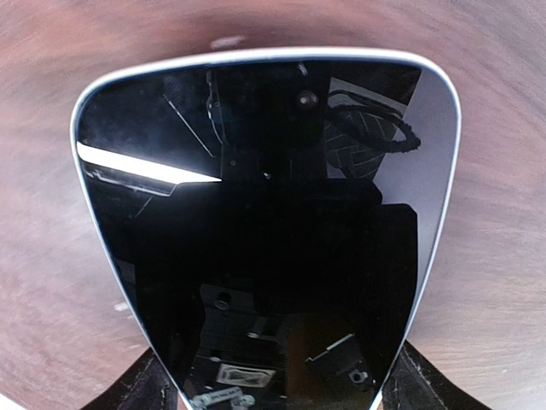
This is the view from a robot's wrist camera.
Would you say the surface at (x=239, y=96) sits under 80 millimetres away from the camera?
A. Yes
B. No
A.
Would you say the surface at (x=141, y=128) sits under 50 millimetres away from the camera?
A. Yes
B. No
B.
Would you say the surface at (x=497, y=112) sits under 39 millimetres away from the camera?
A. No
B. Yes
A.
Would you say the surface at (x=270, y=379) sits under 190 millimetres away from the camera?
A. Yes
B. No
A.
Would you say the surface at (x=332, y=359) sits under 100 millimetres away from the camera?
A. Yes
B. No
A.
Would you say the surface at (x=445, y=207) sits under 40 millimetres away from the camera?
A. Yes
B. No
B.
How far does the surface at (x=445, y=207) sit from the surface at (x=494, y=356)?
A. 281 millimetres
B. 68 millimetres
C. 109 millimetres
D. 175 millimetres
C.
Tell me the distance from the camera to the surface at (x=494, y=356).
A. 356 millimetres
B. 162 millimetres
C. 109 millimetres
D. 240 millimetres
C.
